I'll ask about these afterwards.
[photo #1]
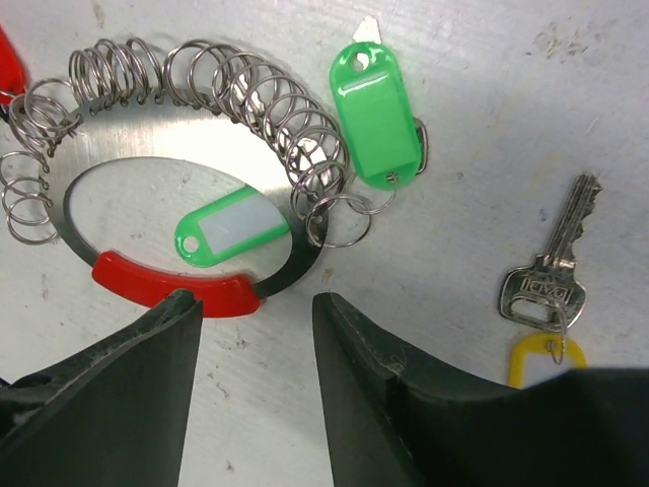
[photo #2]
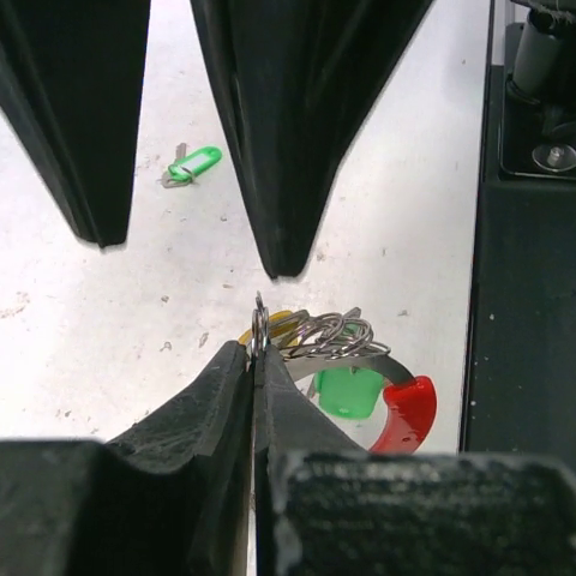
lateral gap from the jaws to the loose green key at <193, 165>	6.1 centimeters left
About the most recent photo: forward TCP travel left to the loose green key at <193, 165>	26.6 centimeters
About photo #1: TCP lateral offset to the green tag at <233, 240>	0.9 centimeters left
